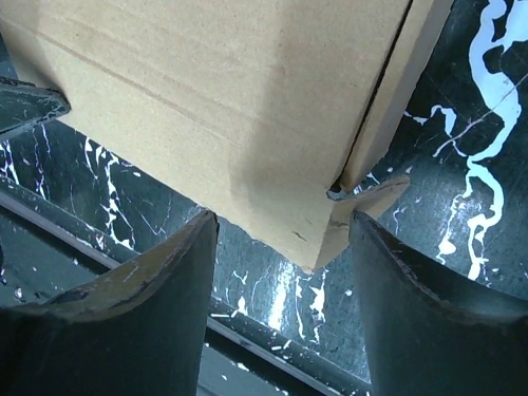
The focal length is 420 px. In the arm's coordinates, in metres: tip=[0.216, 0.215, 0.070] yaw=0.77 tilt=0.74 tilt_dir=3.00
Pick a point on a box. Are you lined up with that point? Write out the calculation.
Box: at (244, 51)
Spot straight below the gripper: (284, 223)
Error right in the picture: about -0.011 m
Error up in the picture: about 0.059 m
Picture right, in the arm's axes = (cos(yaw), sin(yaw)) = (cos(0.77), sin(0.77)) = (0.718, 0.696)
Picture up, in the arm's axes = (-sin(yaw), cos(yaw)) = (-0.696, 0.718)
Move = error right * picture right + error up * picture up = -0.011 * (0.718, 0.696) + 0.059 * (-0.696, 0.718) = (-0.049, 0.035) m
Target = tip + move = (0.216, 0.215) + (-0.049, 0.035) = (0.167, 0.250) m
Distance to move = sqrt((-0.049)^2 + 0.035^2) = 0.060 m
Lined up (within 0.02 m)? 0.060 >= 0.02, so no
